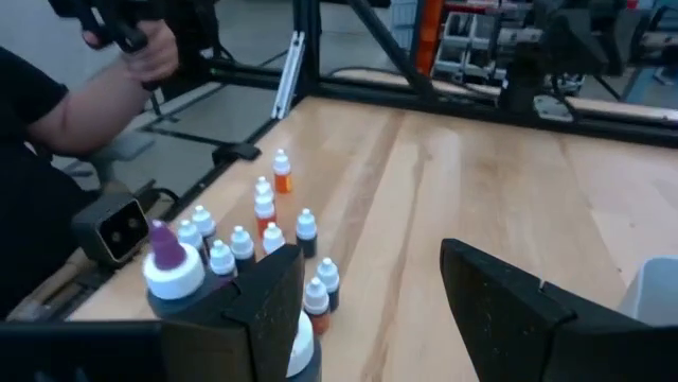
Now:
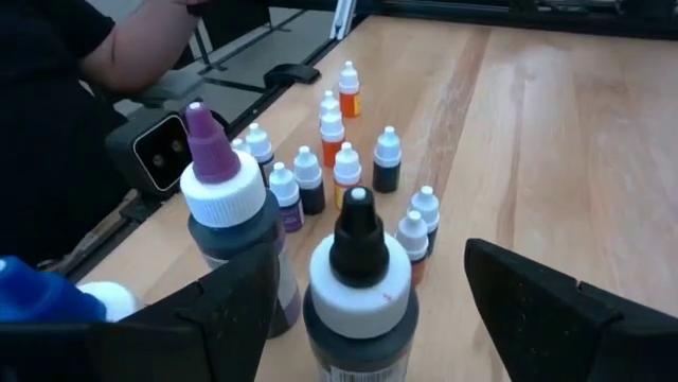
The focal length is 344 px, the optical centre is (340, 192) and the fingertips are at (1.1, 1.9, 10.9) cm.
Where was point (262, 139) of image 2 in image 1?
[206, 218]
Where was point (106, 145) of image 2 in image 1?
[72, 226]
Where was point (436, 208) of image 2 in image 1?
[336, 273]
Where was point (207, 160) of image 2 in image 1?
[163, 255]
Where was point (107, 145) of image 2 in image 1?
[73, 226]
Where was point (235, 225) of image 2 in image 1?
[182, 297]
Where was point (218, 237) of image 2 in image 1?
[169, 305]
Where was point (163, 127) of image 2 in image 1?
[123, 210]
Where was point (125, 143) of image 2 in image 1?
[89, 224]
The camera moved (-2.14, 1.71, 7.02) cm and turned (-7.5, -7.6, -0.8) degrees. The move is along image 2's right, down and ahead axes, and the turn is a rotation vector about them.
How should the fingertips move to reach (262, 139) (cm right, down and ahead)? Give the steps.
Match in image 1: (206, 218)
Lens distortion: small
Without the rotation = (206, 218) rotated by (7.5, 7.6, 0.8) degrees = (256, 171)
Parallax in y = 171 - 139 = 32 px
Pixels from centre = 171 - 192 = -21 px
Depth = (focal length · move down - pixels from centre · move ahead) / parallax = (344 · 1.71 - (-21) · 7.02) / 32 = (588.24 - (-147.42)) / 32 = 735.66 / 32 = 23.0 cm
Right of the camera = (x - centre x) · depth / focal length = (262 - 340) · 23.0 / 344 = -5.2 cm
Down from the camera = (y - centre y) · depth / focal length = (139 - 192) · 23.0 / 344 = -3.5 cm
Offset = (right, down, depth) - fingertips = (-5.2, -3.5, 23.0) - (1.1, 1.9, 10.9) = (-6.3, -5.4, 12.1) cm
Is that point where the fingertips would close? no
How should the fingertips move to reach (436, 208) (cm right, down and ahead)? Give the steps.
Match in image 1: (336, 273)
Lens distortion: small
Without the rotation = (336, 273) rotated by (7.5, 7.6, 0.8) degrees = (381, 227)
Parallax in x = 381 - 436 = -55 px
Pixels from centre = 381 - 340 = 41 px
Depth = (focal length · move right - pixels from centre · move ahead) / parallax = (344 · (-2.14) - 41 · 7.02) / (-55) = (-736.16 - 287.82) / (-55) = -1023.98 / (-55) = 18.6 cm
Right of the camera = (x - centre x) · depth / focal length = (436 - 340) · 18.6 / 344 = 5.2 cm
Down from the camera = (y - centre y) · depth / focal length = (208 - 192) · 18.6 / 344 = 0.9 cm
Offset = (right, down, depth) - fingertips = (5.2, 0.9, 18.6) - (1.1, 1.9, 10.9) = (4.1, -1.0, 7.7) cm
Is that point where the fingertips would close? no
